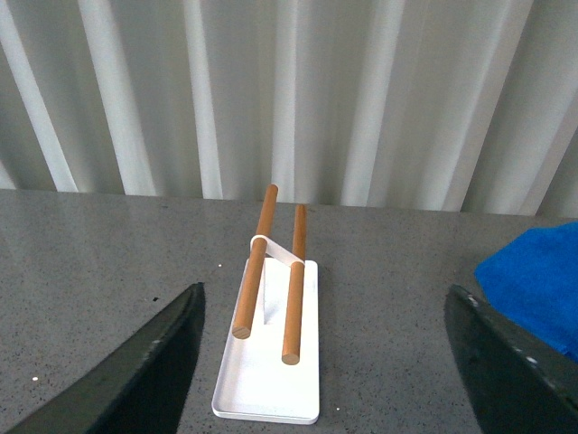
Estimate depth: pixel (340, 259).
574 mm
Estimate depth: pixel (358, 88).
602 mm
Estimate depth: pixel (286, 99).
597 mm
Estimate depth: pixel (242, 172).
701 mm
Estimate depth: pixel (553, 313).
393 mm
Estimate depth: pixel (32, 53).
560 mm
